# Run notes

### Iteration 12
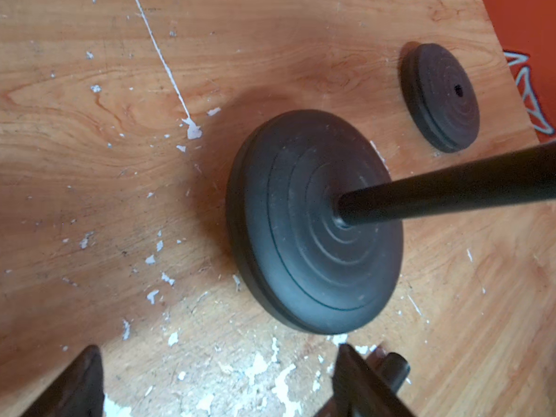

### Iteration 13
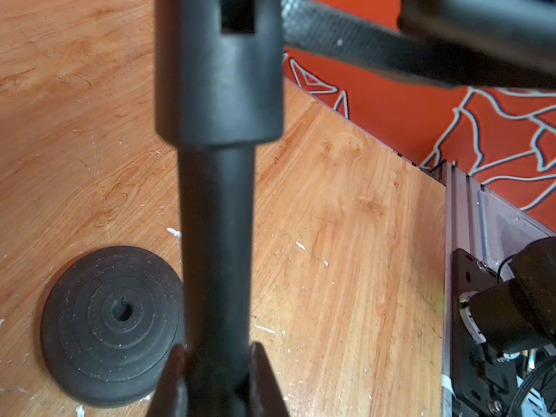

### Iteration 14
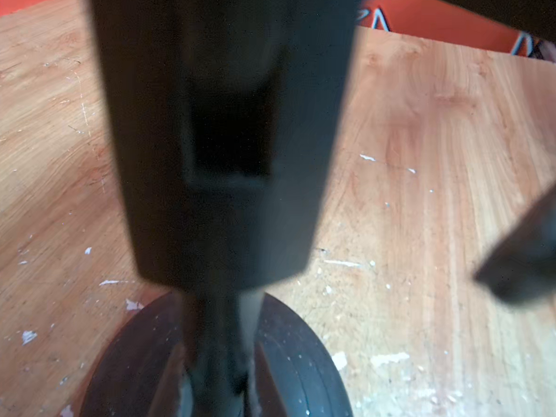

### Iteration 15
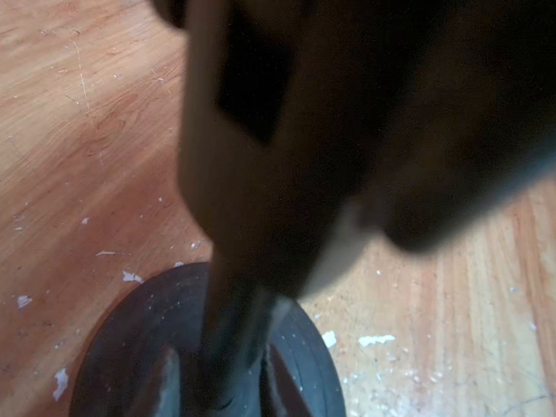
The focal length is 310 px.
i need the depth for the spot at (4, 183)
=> 17.4 cm
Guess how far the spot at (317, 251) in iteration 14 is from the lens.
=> 20.8 cm
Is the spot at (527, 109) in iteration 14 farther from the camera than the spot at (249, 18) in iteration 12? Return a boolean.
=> true
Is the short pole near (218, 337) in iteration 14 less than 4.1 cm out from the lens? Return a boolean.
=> false
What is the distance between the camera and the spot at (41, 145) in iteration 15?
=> 19.9 cm
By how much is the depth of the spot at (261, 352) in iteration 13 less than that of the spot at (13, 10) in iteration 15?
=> 22.6 cm
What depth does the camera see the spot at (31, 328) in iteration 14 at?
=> 14.4 cm
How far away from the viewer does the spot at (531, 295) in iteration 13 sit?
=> 35.7 cm
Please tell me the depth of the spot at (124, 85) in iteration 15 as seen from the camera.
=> 26.4 cm
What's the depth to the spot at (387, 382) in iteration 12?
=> 22.8 cm
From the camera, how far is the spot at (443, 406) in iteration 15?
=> 16.9 cm
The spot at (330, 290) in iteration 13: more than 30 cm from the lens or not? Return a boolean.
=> true
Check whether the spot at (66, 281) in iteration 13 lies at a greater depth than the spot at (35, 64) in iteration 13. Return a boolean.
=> false
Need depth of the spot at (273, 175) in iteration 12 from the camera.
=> 15.0 cm
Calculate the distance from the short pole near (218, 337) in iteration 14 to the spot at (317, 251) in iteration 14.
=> 14.9 cm
